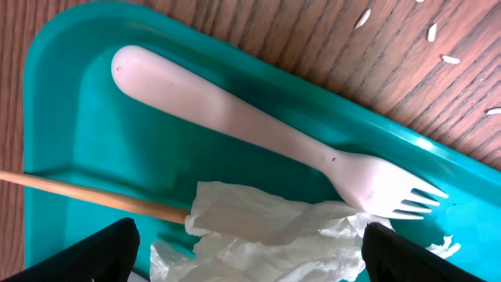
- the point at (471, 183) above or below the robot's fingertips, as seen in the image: Above.
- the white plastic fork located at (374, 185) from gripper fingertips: 5.6 centimeters.
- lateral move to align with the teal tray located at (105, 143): Left 7.5 centimeters.
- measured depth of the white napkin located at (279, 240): 10.8 centimeters.
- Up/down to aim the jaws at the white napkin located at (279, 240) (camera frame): Down.
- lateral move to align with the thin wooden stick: Left 3.9 centimeters.
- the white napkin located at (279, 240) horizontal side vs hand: Right.
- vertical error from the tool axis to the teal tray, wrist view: Up 1.4 centimeters.
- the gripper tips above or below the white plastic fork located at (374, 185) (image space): Below.
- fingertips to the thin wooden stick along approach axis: 2.7 centimeters.
